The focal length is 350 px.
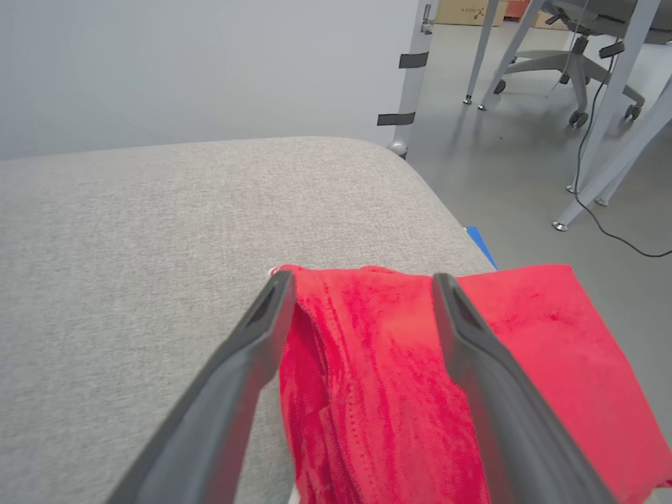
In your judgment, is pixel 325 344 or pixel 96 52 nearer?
pixel 325 344

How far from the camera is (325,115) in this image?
1.820 ft

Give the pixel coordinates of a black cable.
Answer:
(656, 256)

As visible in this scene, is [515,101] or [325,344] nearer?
[325,344]

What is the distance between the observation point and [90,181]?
285 millimetres

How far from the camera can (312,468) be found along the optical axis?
12.7cm

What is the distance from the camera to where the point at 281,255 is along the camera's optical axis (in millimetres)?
239

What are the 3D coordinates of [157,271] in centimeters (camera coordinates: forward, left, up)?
(21.9, 11.1, -1.2)

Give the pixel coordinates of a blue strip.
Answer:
(481, 244)

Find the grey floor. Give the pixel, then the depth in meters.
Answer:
[498,175], 1.102 meters

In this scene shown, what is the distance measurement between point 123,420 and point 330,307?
0.108 m

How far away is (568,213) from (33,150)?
3.790 feet

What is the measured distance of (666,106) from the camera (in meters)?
0.614

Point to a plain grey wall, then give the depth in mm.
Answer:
(148, 70), 455 mm

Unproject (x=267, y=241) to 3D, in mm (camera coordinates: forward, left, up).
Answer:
(247, 48, 8)

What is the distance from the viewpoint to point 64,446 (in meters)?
0.149

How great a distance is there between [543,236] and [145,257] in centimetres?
97.9

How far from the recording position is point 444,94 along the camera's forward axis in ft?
4.961

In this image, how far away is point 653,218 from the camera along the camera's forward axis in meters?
1.001

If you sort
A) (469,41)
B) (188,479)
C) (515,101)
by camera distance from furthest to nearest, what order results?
1. (469,41)
2. (515,101)
3. (188,479)

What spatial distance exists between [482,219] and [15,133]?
990 millimetres

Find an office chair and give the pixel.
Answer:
[575,41]
